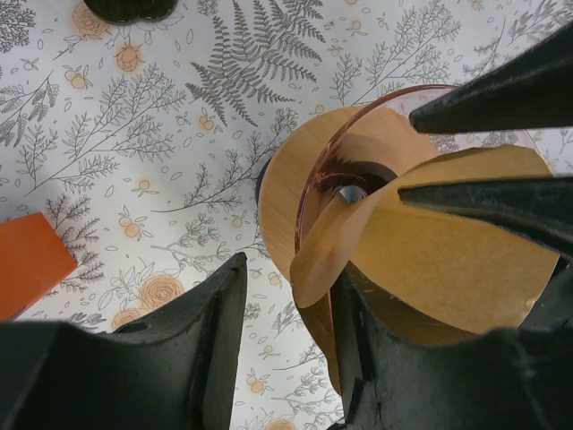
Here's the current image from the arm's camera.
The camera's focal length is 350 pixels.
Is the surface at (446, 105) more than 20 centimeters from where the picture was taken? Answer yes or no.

no

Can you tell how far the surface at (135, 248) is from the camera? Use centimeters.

Roughly 32 centimeters from the viewpoint.

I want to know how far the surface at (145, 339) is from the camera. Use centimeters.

Depth: 6 centimeters.

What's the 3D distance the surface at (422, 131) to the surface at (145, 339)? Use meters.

Best guess: 0.11 meters.

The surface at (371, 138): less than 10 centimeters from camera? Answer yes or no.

no

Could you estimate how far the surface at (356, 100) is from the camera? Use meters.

Roughly 0.35 meters.

